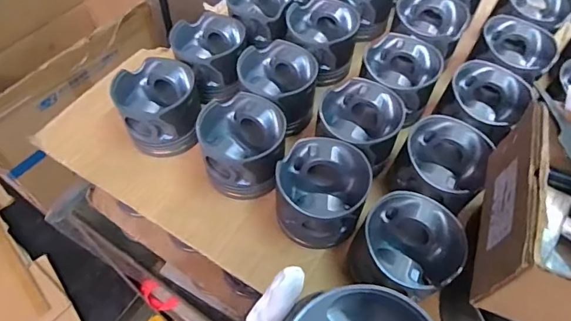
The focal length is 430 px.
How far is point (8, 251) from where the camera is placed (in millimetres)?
1320

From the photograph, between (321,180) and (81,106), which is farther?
(81,106)

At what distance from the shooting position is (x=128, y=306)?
4.233ft

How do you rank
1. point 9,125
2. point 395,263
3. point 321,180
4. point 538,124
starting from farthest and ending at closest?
point 9,125
point 321,180
point 395,263
point 538,124

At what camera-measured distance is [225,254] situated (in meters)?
0.442

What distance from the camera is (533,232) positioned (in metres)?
0.283

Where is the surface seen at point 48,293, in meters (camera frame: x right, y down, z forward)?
(-0.677, 0.378, 1.237)

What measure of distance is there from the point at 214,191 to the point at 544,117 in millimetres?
320

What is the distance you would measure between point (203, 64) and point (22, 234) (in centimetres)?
117.4

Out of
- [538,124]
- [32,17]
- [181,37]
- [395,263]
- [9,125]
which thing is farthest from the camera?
[32,17]

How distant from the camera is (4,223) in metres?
1.387

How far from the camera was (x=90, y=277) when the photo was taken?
4.264ft

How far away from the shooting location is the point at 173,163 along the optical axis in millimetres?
508

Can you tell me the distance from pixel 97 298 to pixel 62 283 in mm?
152

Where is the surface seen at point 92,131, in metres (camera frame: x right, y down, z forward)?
(-0.238, -0.035, 0.535)

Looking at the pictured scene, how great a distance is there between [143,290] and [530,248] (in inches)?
37.40

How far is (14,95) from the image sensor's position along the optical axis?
1.054 meters

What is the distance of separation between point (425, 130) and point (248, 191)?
0.198 meters

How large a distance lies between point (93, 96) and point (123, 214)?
0.186m

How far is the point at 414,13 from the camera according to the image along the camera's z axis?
0.574 m

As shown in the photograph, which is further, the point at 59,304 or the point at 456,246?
the point at 59,304

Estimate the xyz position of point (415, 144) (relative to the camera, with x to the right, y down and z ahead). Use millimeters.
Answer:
(138, -17, 460)

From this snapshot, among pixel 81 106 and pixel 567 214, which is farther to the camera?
pixel 81 106
